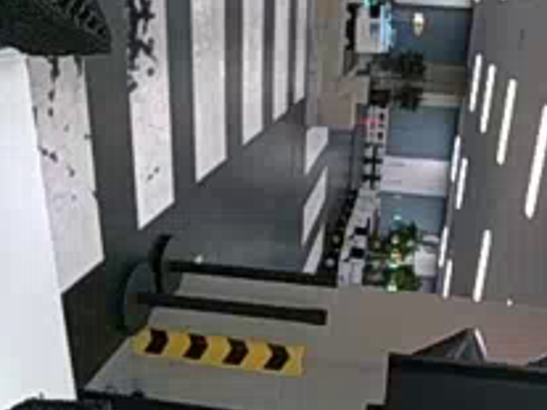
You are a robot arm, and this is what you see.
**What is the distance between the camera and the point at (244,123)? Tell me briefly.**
The point at (244,123) lies at roughly 4187 millimeters from the camera.

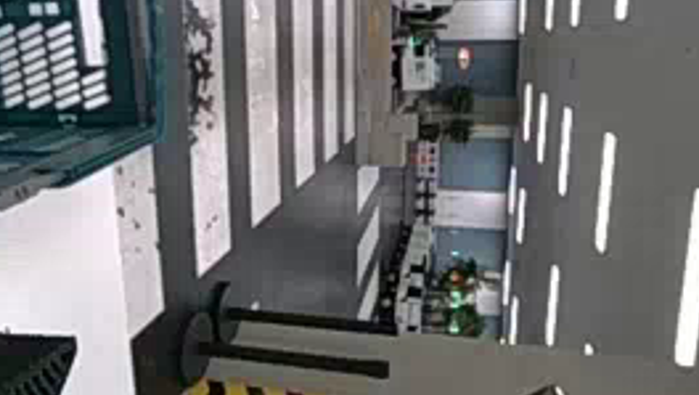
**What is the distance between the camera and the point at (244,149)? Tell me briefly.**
The point at (244,149) lies at roughly 3115 millimeters from the camera.

